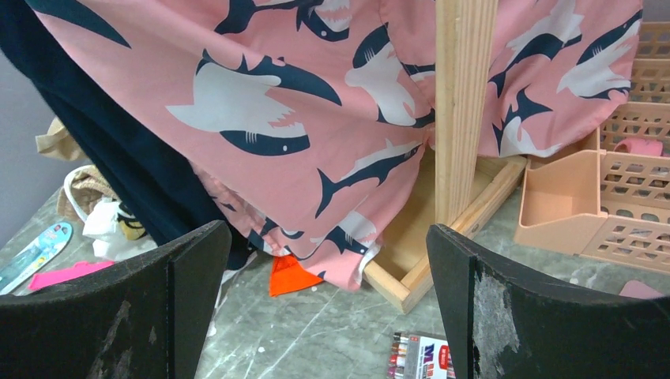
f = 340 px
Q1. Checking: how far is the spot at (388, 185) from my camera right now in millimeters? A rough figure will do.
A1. 382 mm.

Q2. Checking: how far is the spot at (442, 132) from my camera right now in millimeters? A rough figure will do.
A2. 276 mm.

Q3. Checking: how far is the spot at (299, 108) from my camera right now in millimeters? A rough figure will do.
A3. 247 mm.

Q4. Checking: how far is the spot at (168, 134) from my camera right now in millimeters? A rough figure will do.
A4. 200 mm.

